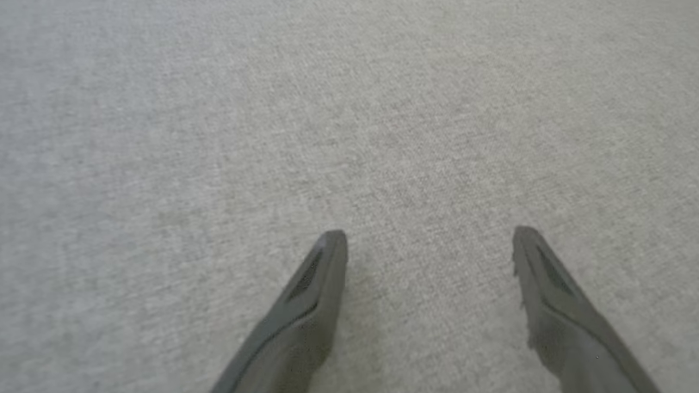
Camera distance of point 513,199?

131 mm

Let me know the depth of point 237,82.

165 mm

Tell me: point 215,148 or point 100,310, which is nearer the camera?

point 100,310

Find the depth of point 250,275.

112 mm

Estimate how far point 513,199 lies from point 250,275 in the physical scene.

82 mm

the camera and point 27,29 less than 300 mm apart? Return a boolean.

true

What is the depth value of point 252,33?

191 mm

